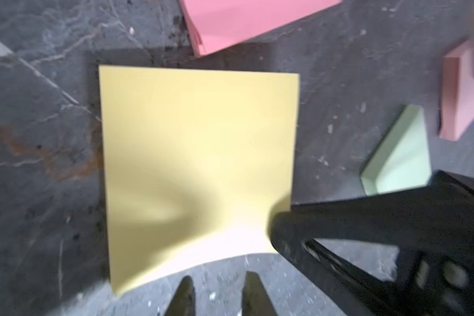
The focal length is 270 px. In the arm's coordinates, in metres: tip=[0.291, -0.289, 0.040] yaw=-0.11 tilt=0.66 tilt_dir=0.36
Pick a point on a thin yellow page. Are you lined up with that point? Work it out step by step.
Thin yellow page: pixel (200, 130)
Where the gripper would land if it went straight down: (192, 263)
Gap right in the image ≈ 0.002 m
Gap up in the image ≈ 0.054 m
Image right, in the arm's axes = (cos(yaw), sin(yaw)) = (cos(-0.11), sin(-0.11)) = (0.994, -0.110)
Image up, in the arm's axes = (-sin(yaw), cos(yaw)) = (0.110, 0.994)
Move = gap right × image right + gap up × image up = 0.002 × (0.994, -0.110) + 0.054 × (0.110, 0.994) = (0.008, 0.053) m
Goal = tip + move = (0.291, -0.289) + (0.008, 0.053) = (0.299, -0.236) m
Distance to move = √(0.008² + 0.053²) = 0.054 m
Lined up (within 0.02 m)? 0.054 ≥ 0.02, so no
